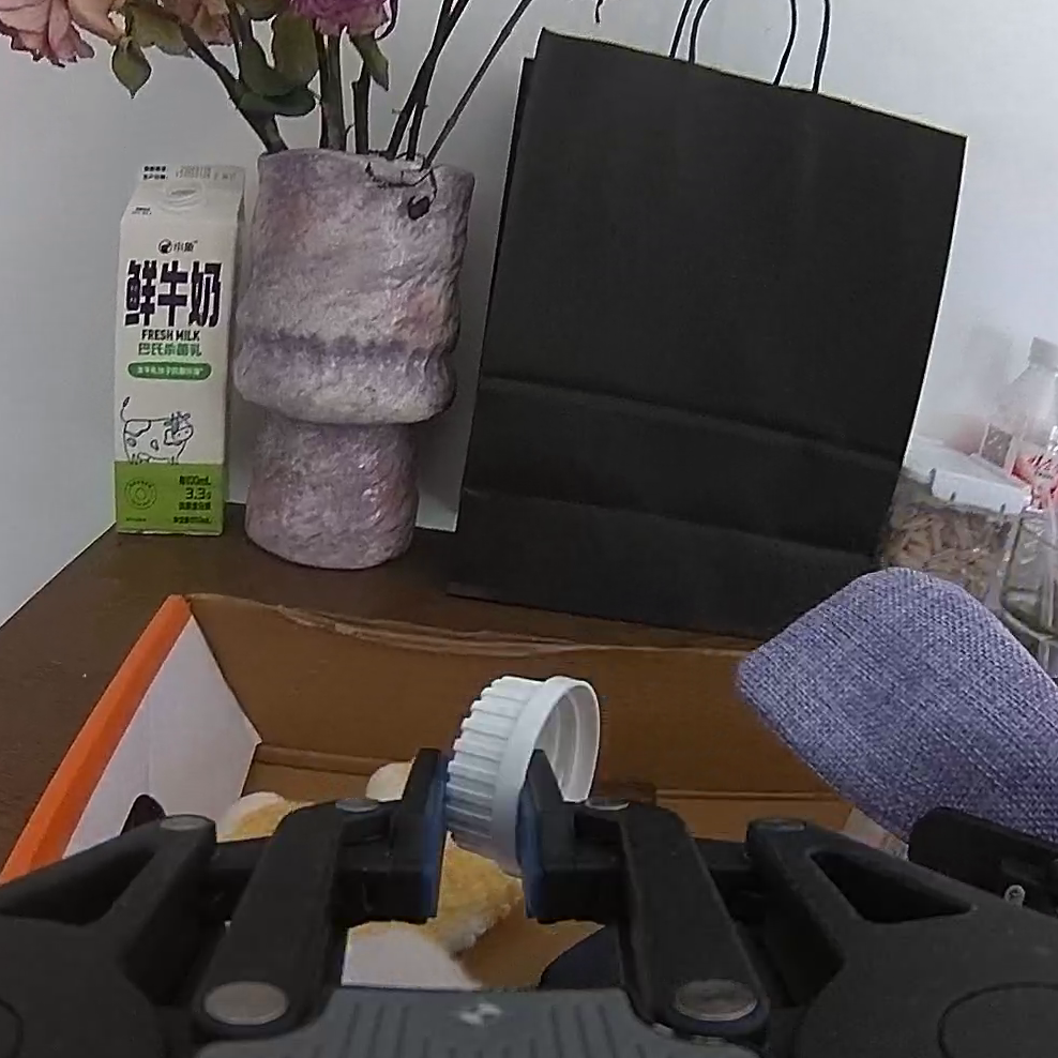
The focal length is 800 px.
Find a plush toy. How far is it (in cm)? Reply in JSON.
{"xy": [384, 954], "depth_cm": 17.2}
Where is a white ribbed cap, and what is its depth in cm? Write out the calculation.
Position in the image: (516, 718)
Opposite edges: (499, 865), (542, 681)
Apparent span = √((542 − 499)² + (865 − 681)²) = 189 px
Real span ≈ 3.3 cm
Distance from the camera = focal length × real span ÷ apparent span = 800 × 3.3 ÷ 189 = 14.0 cm
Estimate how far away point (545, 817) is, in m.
0.105
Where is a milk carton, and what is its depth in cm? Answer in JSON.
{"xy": [182, 215], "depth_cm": 41.0}
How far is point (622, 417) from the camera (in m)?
0.432
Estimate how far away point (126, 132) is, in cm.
47.0
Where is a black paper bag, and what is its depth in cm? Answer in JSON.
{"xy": [724, 254], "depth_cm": 39.8}
